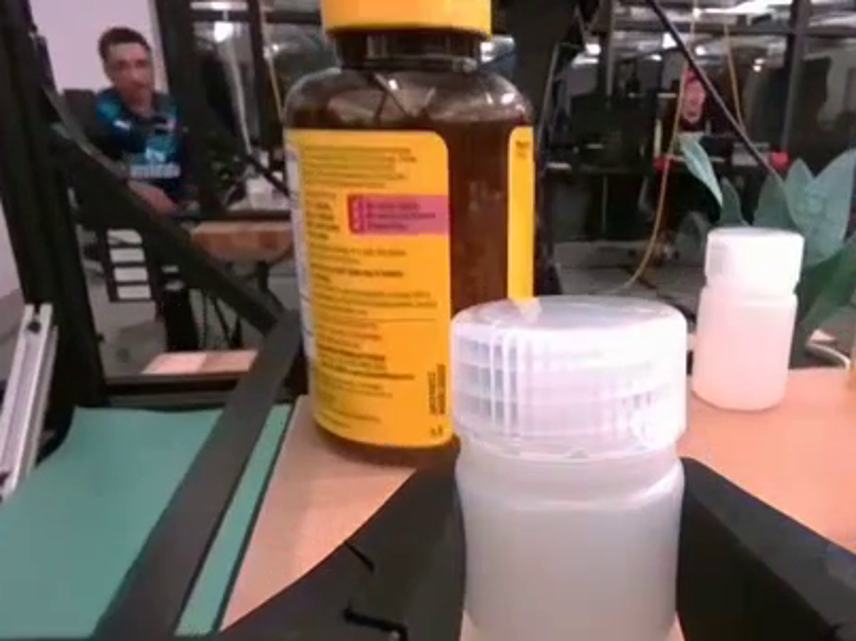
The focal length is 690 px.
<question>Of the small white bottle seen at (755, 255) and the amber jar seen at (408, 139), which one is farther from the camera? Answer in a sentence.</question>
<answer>Of the two, the amber jar seen at (408, 139) and the small white bottle seen at (755, 255), the farther is the small white bottle.</answer>
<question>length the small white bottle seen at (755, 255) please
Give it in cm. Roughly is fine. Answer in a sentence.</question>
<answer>Along its longest axis, the small white bottle seen at (755, 255) measures 6 cm.</answer>
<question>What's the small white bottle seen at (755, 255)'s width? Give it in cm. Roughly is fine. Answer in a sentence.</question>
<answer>For the small white bottle seen at (755, 255), the width is 3 cm.</answer>
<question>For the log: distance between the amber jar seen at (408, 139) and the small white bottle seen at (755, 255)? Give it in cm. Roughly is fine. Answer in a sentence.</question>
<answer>The segment joining the amber jar seen at (408, 139) and the small white bottle seen at (755, 255) has a length of 12 cm.</answer>
